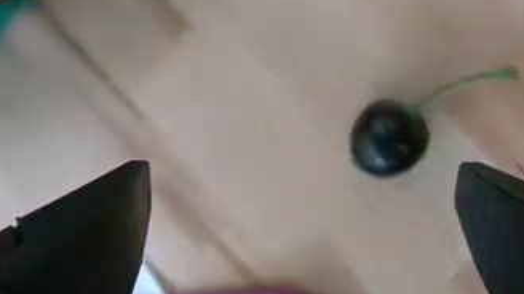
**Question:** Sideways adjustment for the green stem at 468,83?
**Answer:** 6.4 centimeters to the right

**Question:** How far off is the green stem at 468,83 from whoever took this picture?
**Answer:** 18.3 centimeters

